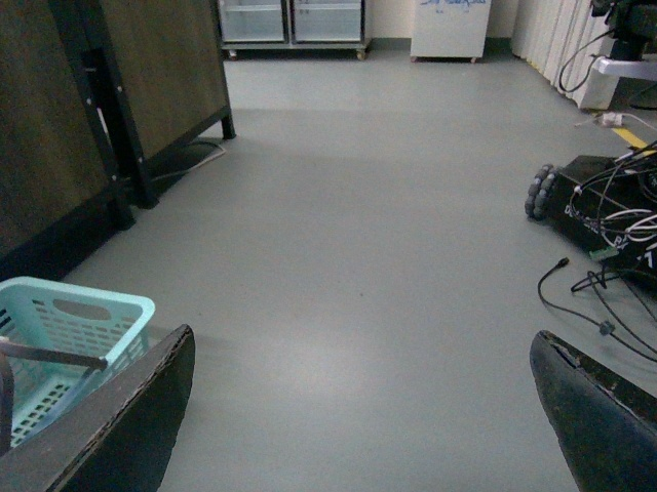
[INFO] pixel (x=626, y=397) vs pixel (x=123, y=75) nearer camera: Pixel (x=626, y=397)
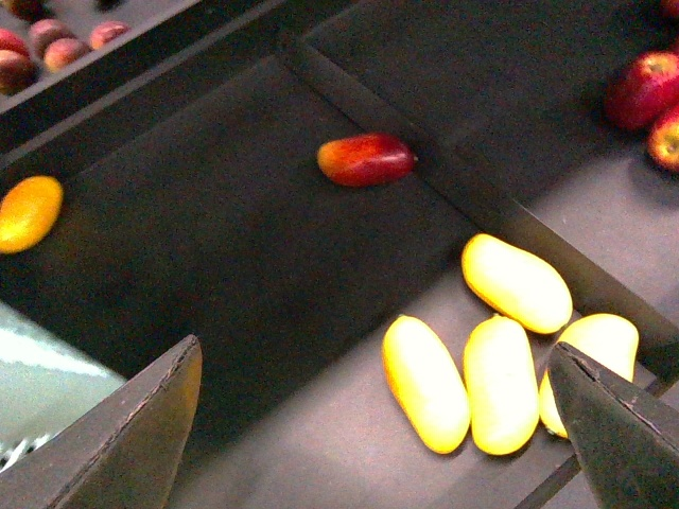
[INFO] pixel (x=458, y=235) vs pixel (x=307, y=95) nearer camera: Pixel (x=458, y=235)
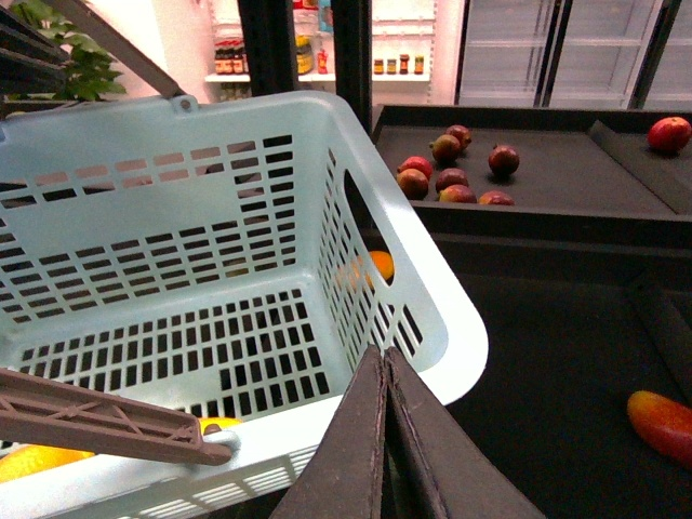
[INFO] pixel (x=22, y=239) vs pixel (x=510, y=490) nearer camera: Pixel (x=510, y=490)
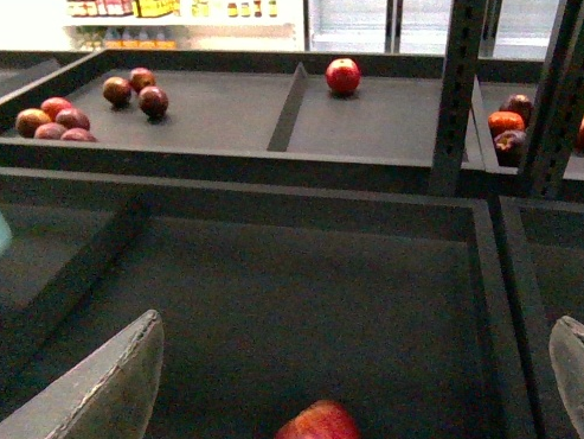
[INFO] pixel (x=17, y=341) vs pixel (x=459, y=233) nearer camera: Pixel (x=17, y=341)
